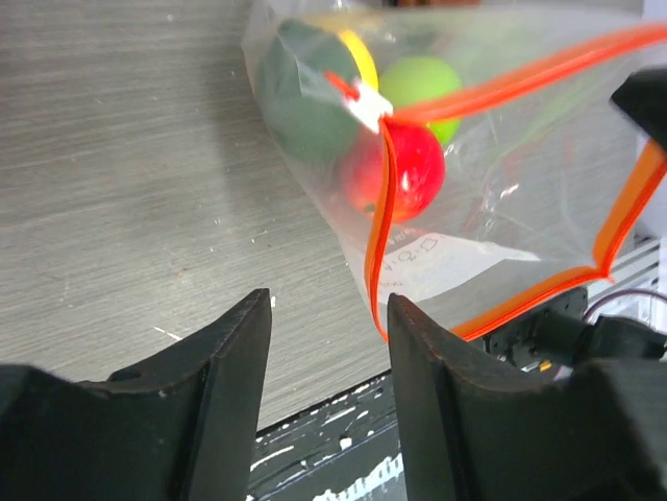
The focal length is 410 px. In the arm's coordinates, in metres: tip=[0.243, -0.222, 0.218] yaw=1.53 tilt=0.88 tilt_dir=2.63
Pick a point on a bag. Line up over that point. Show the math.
Bag: at (462, 148)
Spot straight below the gripper: (206, 244)
Offset right in the image: about 0.261 m
Offset up in the image: about 0.092 m
Image right, in the arm's axes = (cos(yaw), sin(yaw)) = (cos(1.53), sin(1.53)) = (0.041, 0.999)
Image up, in the arm's axes = (-sin(yaw), cos(yaw)) = (-0.999, 0.041)
Move = offset right * image right + offset up * image up = 0.261 * (0.041, 0.999) + 0.092 * (-0.999, 0.041) = (-0.081, 0.265) m
Target = tip + move = (0.243, -0.222) + (-0.081, 0.265) = (0.162, 0.043) m
Length of the move = sqrt((-0.081)^2 + 0.265^2) = 0.277 m
Lined up before the move (within 0.02 m)? 0.277 >= 0.02, so no
